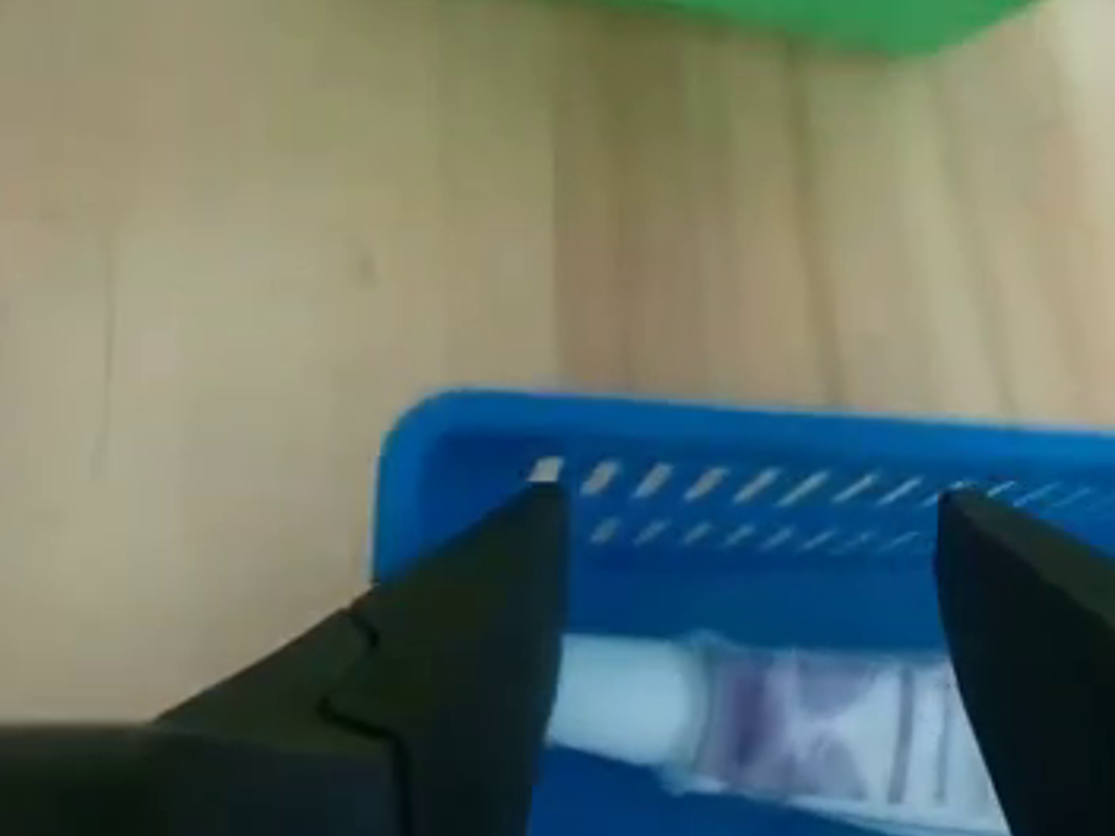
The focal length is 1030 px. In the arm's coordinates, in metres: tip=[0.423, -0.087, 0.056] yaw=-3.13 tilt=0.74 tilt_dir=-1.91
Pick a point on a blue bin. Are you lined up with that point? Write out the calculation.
Blue bin: at (942, 460)
Where the gripper would land if lowered straight down: (642, 574)
Gap right in the image ≈ 0.028 m
Gap up in the image ≈ 0.011 m
Image right, in the arm's axes = (cos(yaw), sin(yaw)) = (cos(-3.13), sin(-3.13)) = (-1.000, -0.012)
Image up, in the arm's axes = (-sin(yaw), cos(yaw)) = (0.012, -1.000)
Move = gap right × image right + gap up × image up = 0.028 × (-1.000, -0.012) + 0.011 × (0.012, -1.000) = (-0.028, -0.011) m
New position = tip + move = (0.423, -0.087) + (-0.028, -0.011) = (0.395, -0.098) m
Length of the move = √((-0.028)² + (-0.011)²) = 0.030 m
Lined up (within 0.02 m)? 0.030 ≥ 0.02, so no
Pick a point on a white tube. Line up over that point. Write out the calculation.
White tube: at (777, 717)
Where the gripper would land if lowered straight down: (642, 574)
Gap right in the image ≈ 0.019 m
Gap up in the image ≈ -0.021 m
Image right, in the arm's axes = (cos(yaw), sin(yaw)) = (cos(-3.13), sin(-3.13)) = (-1.000, -0.012)
Image up, in the arm's axes = (-sin(yaw), cos(yaw)) = (0.012, -1.000)
Move = gap right × image right + gap up × image up = 0.019 × (-1.000, -0.012) + (-0.021) × (0.012, -1.000) = (-0.019, 0.021) m
New position = tip + move = (0.423, -0.087) + (-0.019, 0.021) = (0.404, -0.066) m
Length of the move = √((-0.019)² + 0.021²) = 0.028 m
Already lined up (within 0.02 m)? 0.028 ≥ 0.02, so no
